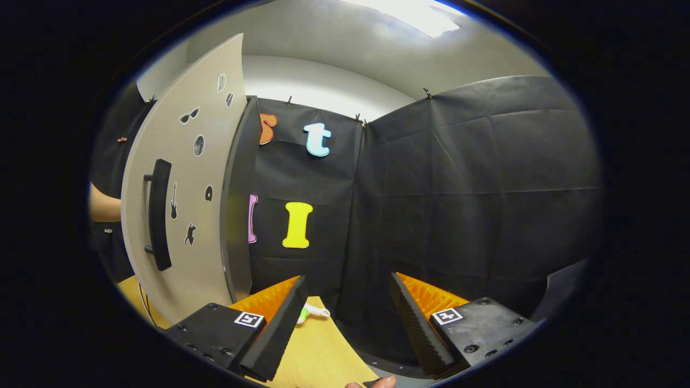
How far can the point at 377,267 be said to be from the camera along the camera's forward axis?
93.9 centimetres

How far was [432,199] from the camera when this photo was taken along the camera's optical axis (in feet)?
2.319

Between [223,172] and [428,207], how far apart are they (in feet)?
2.606

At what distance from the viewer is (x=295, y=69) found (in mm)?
1032

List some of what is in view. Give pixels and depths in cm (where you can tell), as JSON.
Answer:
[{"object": "small green-and-white toy", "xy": [317, 312], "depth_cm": 62.4}, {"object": "grey cabinet door", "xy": [188, 161]}, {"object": "wooden table", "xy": [318, 350]}]

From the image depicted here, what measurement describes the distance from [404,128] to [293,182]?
76.6cm

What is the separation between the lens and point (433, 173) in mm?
713

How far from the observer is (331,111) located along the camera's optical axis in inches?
47.73

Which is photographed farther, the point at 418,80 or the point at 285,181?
the point at 418,80

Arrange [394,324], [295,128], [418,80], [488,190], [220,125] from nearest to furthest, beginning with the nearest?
[220,125], [488,190], [394,324], [295,128], [418,80]

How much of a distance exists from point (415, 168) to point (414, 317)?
839mm

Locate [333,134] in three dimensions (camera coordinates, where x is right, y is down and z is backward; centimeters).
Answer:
(-8.8, -52.8, -120.0)

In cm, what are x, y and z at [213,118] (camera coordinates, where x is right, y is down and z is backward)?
(-28.1, -19.1, -25.0)

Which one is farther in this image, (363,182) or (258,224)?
(363,182)

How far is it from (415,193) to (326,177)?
0.621 m

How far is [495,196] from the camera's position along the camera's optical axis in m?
0.454

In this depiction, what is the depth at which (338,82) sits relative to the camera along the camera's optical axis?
1.290m

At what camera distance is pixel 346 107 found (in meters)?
1.309
